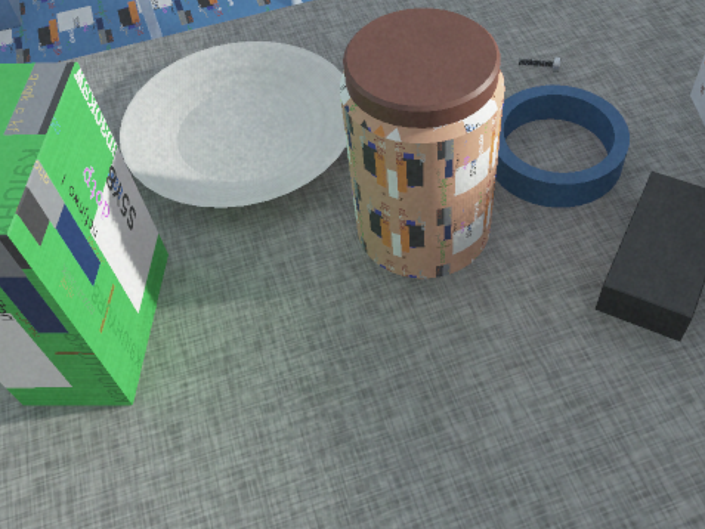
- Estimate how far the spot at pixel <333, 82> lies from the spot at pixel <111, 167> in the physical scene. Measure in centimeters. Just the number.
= 21.2
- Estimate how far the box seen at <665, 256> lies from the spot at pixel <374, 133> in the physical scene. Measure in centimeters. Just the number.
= 19.5
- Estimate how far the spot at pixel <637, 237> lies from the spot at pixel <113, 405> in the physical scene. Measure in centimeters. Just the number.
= 32.9
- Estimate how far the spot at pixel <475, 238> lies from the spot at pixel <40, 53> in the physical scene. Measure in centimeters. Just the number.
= 190.0
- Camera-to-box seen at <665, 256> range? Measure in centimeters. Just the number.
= 44.7
